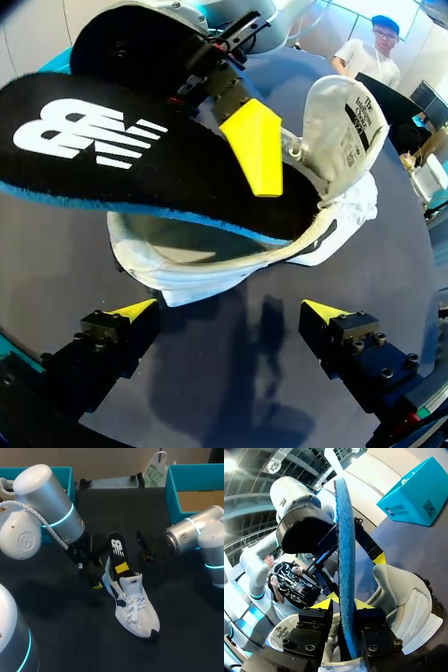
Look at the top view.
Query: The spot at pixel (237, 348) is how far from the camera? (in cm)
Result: It's roughly 16.3cm from the lens.
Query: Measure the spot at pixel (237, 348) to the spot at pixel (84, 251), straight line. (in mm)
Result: Just about 200mm.
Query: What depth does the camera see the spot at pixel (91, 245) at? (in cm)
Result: Maybe 19.3cm.
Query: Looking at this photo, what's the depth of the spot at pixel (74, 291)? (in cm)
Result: Depth: 16.9cm.
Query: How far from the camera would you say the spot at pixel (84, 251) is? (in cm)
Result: 18.9cm from the camera.
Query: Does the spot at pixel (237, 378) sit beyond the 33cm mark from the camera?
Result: no
